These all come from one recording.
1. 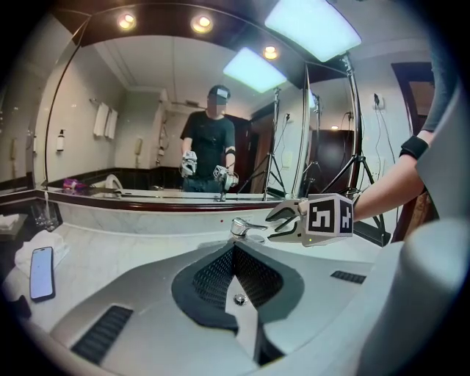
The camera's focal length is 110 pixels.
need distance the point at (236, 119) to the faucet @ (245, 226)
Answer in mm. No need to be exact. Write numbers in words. two thousand forty-three millimetres
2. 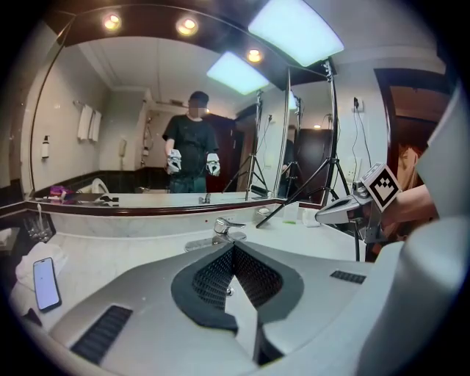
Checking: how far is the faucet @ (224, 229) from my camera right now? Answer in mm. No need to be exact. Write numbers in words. three hundred eighty-eight millimetres
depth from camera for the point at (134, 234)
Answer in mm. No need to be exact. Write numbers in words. three hundred twenty-nine millimetres
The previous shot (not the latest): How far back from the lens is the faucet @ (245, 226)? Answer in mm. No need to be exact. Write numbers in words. three hundred thirty-six millimetres
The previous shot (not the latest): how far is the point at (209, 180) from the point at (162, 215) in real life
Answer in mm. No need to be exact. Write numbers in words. seven hundred seventy-four millimetres
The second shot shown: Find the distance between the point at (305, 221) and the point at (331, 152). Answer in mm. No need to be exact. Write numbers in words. five hundred ninety-three millimetres
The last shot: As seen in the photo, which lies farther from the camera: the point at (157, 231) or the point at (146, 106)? the point at (146, 106)
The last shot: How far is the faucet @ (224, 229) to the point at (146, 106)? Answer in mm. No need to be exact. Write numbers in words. two thousand one hundred sixty-four millimetres
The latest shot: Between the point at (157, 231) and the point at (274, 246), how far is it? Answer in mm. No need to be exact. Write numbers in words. four hundred ninety-seven millimetres
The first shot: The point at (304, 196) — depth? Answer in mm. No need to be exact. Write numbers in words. eight hundred eighty-five millimetres
